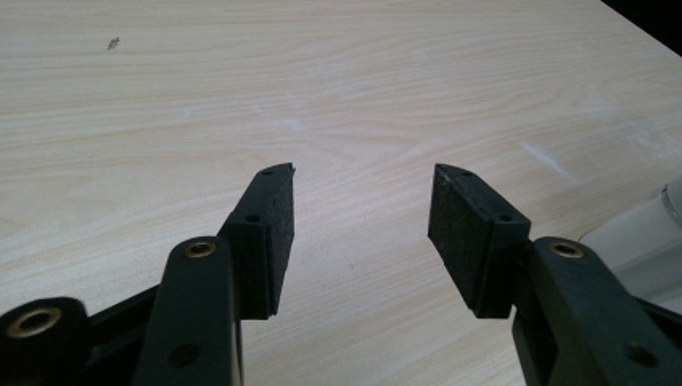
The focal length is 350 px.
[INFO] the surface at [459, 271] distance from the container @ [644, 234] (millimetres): 165
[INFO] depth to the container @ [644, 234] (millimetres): 190
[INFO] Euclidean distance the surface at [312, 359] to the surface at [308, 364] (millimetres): 3
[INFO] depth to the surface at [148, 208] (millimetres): 188
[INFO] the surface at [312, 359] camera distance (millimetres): 164
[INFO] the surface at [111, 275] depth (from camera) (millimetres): 165
